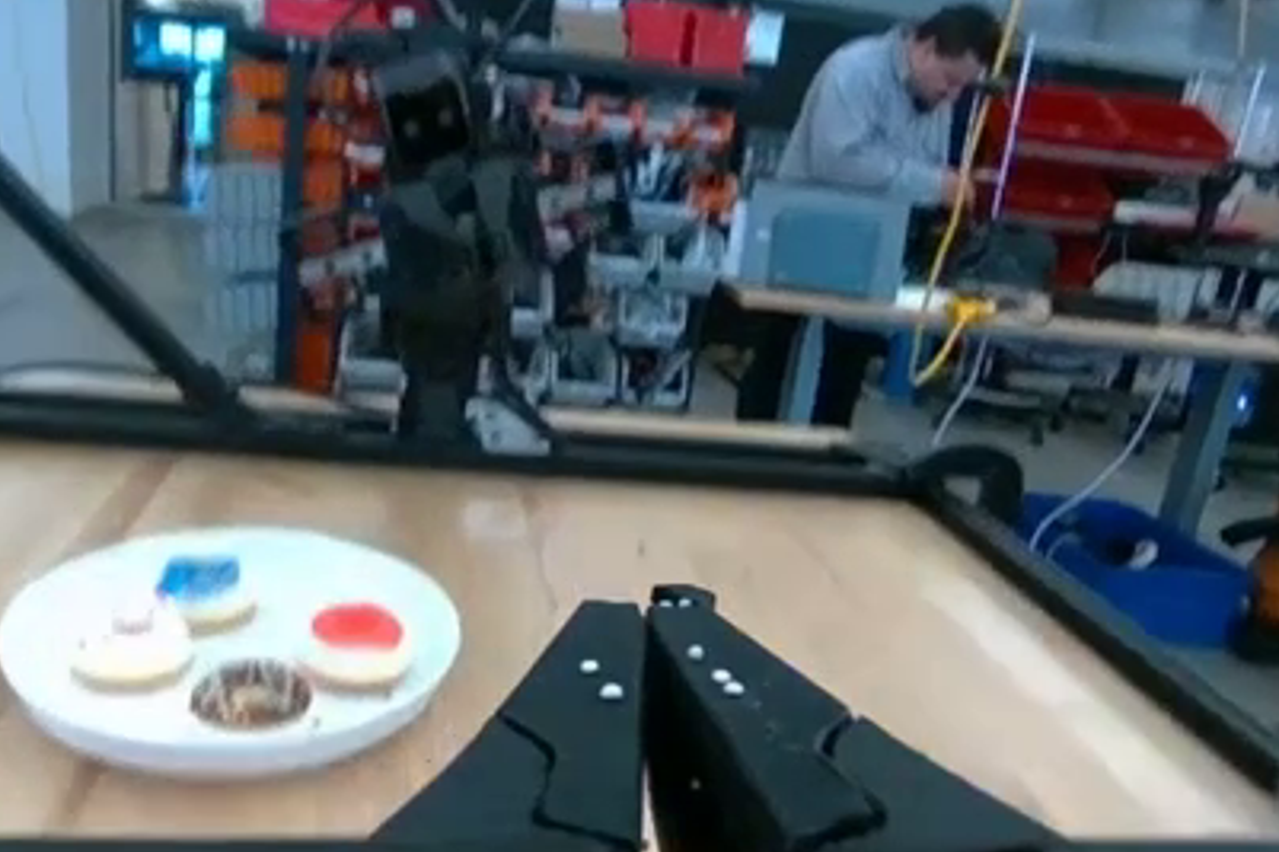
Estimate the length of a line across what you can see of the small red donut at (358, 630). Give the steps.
True size ≈ 3.8 cm
Edges: (314, 627), (400, 627)
Apparent size = 400 - 314 = 86 px
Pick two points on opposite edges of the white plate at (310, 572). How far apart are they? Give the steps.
True size ≈ 18.3 cm
Edges: (1, 667), (457, 638)
Apparent size = √((457 - 1)² + (667 - 638)²) = 457 px
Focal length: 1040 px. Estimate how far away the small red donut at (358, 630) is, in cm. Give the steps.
Depth = focal length × true size / apparent size = 1040 × 3.8 / 86 = 46.0 cm
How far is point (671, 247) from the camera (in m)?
2.403
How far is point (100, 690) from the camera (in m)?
0.408
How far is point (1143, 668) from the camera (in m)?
0.526
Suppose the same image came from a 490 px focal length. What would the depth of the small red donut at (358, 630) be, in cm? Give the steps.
Depth = focal length × true size / apparent size = 490 × 3.8 / 86 = 21.7 cm
